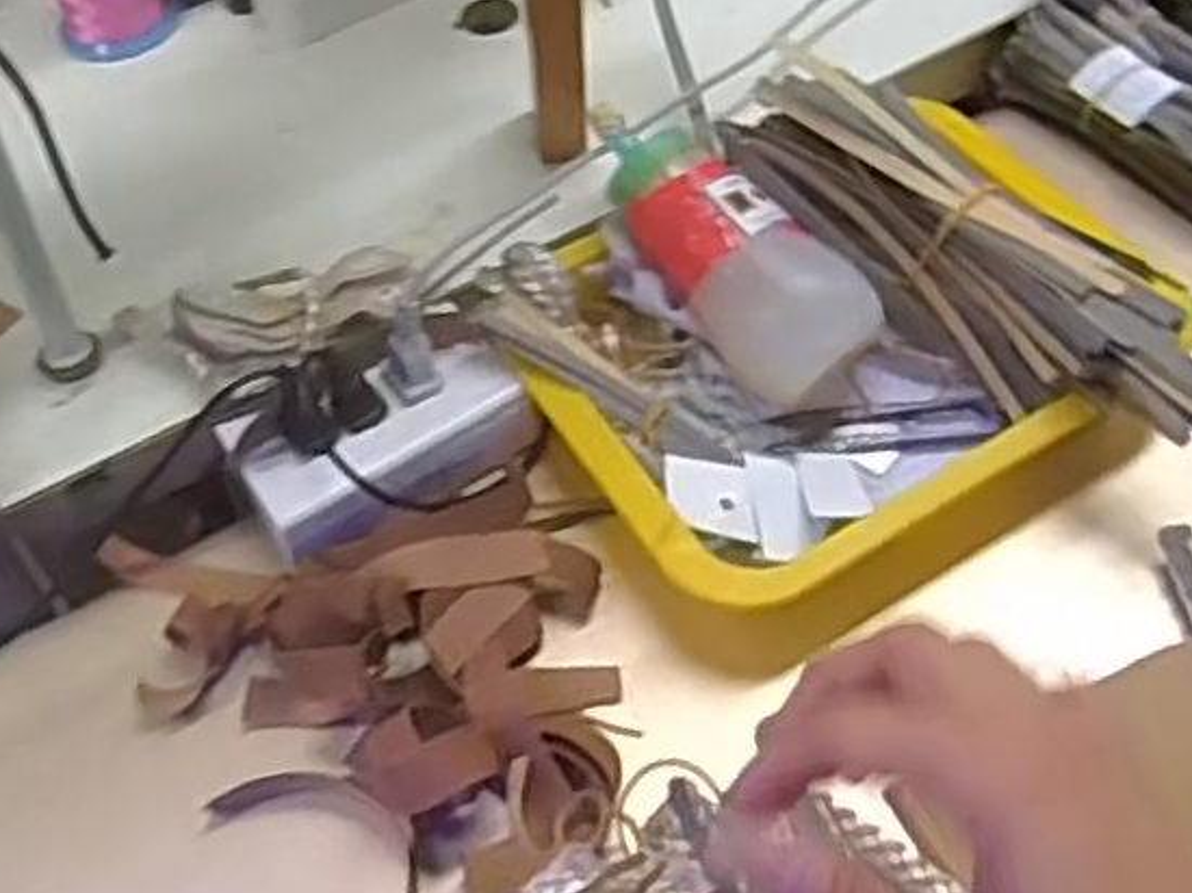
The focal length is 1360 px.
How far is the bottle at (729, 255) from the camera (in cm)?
59.5
